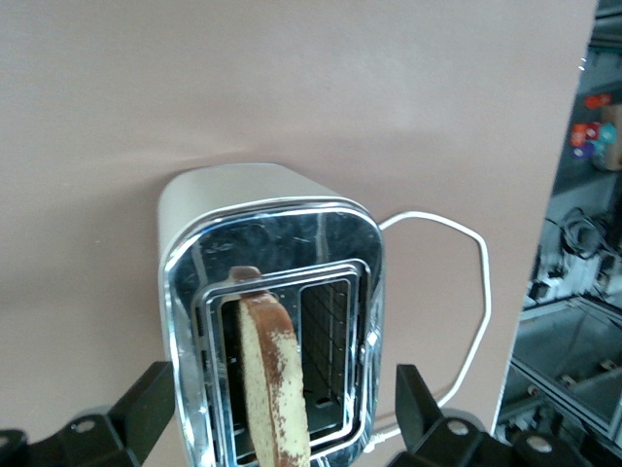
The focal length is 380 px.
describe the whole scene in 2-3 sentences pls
A white toaster with a shiny metal top sits on a plain light-coloured surface, with a slice of bread sticking out of one slot and a white cord looping off to the right. Two black gripper fingers come in from the bottom edge, on either side of the toaster. Past the surface's edge on the right there's a cluttered background with dark cables, a metal frame and some colourful items.
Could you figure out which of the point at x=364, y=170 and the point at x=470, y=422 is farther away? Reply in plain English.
The point at x=364, y=170.
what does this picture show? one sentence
A wrist-camera view looking down at a two-slot toaster with a slice of bread in one slot, with black gripper fingers at the bottom of the frame.
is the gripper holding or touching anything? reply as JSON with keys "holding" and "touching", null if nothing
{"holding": null, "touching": null}
